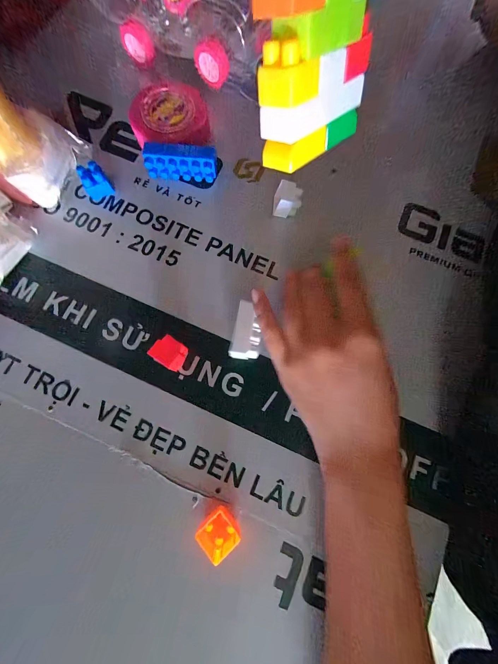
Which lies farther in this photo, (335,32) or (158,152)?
(158,152)

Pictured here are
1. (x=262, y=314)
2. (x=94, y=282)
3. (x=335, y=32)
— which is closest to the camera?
(x=335, y=32)

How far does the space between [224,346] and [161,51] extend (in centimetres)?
27.8

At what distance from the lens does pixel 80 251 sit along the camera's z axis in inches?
8.14

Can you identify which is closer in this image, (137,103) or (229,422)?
(229,422)

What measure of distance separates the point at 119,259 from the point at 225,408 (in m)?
0.149

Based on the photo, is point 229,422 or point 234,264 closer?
point 229,422

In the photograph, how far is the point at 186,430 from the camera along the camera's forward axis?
178 mm

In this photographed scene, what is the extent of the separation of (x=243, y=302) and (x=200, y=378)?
65 mm

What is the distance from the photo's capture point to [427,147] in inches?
11.96

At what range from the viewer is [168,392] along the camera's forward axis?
18.3 centimetres

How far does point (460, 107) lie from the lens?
0.268 m

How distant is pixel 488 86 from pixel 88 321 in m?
0.441

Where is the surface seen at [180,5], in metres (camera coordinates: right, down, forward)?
(-0.053, -0.255, 0.194)

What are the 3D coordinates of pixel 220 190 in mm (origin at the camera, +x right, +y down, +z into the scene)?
(-25, -125, 218)

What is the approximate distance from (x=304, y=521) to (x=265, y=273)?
0.589 feet

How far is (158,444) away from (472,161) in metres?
0.460

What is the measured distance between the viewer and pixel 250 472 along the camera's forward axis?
0.172 meters

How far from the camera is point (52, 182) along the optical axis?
19.7 cm

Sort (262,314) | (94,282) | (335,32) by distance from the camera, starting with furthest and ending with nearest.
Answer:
(94,282)
(262,314)
(335,32)

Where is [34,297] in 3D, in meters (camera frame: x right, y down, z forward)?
(-0.170, -0.027, 0.197)

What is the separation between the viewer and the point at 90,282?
201 mm

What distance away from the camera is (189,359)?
0.189 metres
